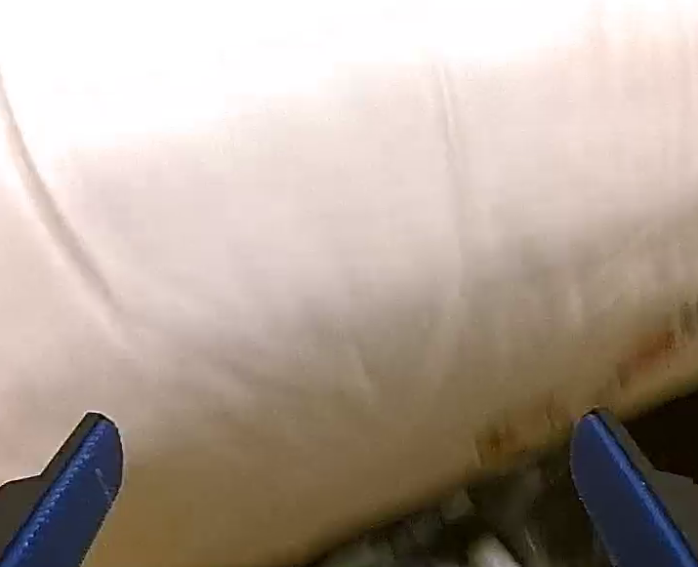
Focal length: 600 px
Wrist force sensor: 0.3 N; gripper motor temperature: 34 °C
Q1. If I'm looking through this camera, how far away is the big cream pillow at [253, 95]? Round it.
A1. around 13 centimetres

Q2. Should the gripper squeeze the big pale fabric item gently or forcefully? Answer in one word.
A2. Gently

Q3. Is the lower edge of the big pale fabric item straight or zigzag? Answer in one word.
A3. Straight

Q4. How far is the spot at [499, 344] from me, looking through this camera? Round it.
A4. around 17 centimetres

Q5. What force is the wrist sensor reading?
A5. The wrist force sensor is reading 0.3 N.

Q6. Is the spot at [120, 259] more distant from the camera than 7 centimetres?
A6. yes

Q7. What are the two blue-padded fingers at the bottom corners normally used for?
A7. Gripping and holding objects

